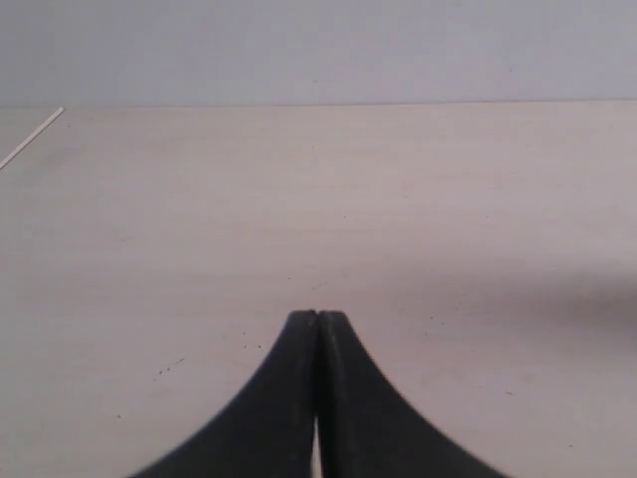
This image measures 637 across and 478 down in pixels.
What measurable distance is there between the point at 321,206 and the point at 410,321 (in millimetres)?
160

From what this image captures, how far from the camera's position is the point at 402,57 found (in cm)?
62.5

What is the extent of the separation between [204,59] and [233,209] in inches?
10.42

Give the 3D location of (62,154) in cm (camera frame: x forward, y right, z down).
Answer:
(57.2, -29.4, -7.2)

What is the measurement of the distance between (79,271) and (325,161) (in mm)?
267

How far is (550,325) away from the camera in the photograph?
343 millimetres

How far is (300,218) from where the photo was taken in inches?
17.90

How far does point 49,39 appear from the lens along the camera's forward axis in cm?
62.8

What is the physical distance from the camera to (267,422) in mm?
71

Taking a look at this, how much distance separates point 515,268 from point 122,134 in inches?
18.69

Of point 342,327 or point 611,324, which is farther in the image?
point 611,324

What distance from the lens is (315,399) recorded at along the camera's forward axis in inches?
3.96

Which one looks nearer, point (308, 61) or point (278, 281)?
point (278, 281)

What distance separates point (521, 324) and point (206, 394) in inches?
8.54

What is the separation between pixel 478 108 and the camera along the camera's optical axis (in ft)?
2.11

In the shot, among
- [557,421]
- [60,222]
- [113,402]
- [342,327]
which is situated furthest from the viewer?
[60,222]

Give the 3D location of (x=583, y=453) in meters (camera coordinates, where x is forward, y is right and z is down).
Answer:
(0.269, 0.145, 0.129)

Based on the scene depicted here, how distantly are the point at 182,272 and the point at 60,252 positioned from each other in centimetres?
11.6

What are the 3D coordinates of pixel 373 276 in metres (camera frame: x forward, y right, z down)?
(0.388, 0.046, 0.047)

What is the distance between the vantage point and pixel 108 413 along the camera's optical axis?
0.30 m

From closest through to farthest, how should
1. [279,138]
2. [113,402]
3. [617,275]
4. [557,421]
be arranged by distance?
[557,421], [113,402], [617,275], [279,138]

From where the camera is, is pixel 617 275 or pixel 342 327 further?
pixel 617 275

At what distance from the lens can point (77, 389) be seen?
313mm
